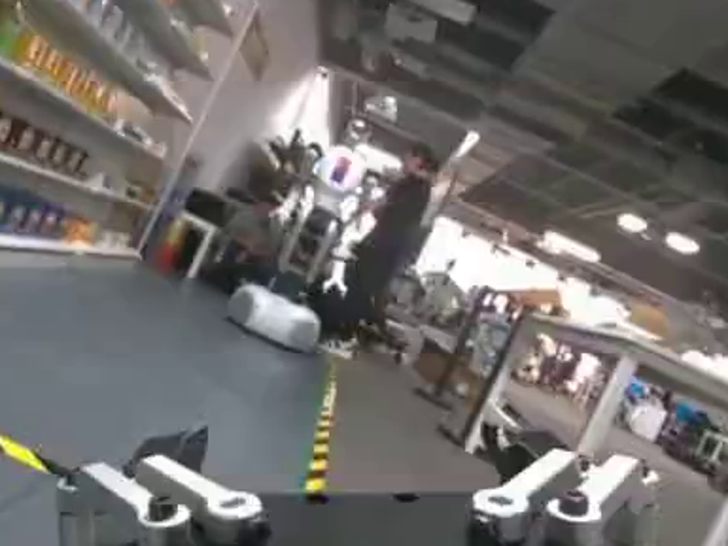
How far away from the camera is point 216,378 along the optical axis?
2614mm

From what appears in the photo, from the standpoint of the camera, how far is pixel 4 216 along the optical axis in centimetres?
275.9

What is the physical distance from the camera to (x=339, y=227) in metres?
4.477

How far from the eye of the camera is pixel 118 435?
1.519 metres

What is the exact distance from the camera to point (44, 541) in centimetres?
95.9

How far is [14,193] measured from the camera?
2.743m

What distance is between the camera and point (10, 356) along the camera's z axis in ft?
5.655

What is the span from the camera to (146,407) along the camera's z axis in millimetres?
1835

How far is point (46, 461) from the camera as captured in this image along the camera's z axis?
1.211 m
